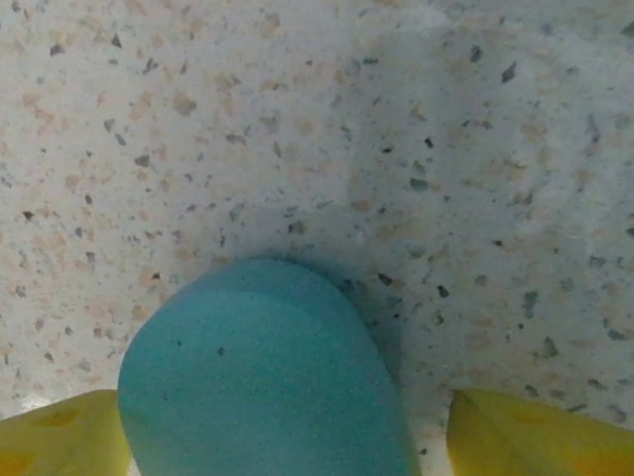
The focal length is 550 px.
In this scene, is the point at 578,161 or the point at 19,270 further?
the point at 19,270

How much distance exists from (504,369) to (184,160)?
6.7 cm

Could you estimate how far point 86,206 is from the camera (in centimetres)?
10.3

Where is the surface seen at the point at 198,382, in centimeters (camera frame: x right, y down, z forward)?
(-1.7, 2.1, 7.9)

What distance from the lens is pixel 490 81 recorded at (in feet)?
0.286

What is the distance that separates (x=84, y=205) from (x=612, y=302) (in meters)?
0.094

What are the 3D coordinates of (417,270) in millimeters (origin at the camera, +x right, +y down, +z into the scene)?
(17, 5, 96)

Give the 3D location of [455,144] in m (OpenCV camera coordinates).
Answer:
(0.022, -0.015, 0.090)

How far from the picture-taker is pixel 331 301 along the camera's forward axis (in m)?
0.085

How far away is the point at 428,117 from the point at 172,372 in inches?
2.20

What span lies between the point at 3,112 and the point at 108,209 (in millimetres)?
28

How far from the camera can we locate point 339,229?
0.317ft

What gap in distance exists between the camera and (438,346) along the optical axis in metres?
0.099

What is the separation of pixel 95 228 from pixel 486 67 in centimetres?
7.5

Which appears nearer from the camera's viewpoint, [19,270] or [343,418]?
[343,418]

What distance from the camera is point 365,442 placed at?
7.8 cm

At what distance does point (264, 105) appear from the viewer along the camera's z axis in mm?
93

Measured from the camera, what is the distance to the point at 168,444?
0.082m

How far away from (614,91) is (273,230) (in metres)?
0.058

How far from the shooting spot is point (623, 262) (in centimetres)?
9.1
